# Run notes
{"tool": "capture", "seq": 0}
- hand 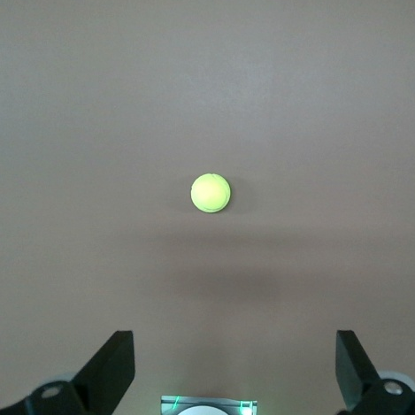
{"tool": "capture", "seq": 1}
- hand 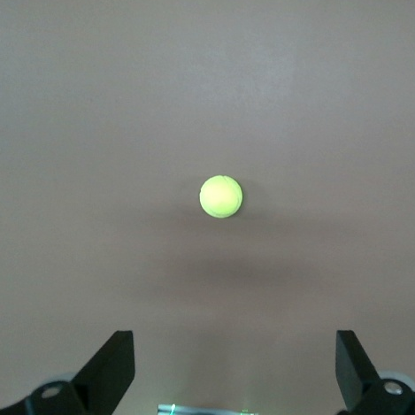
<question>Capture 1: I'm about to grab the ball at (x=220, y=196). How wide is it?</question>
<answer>6.7cm</answer>
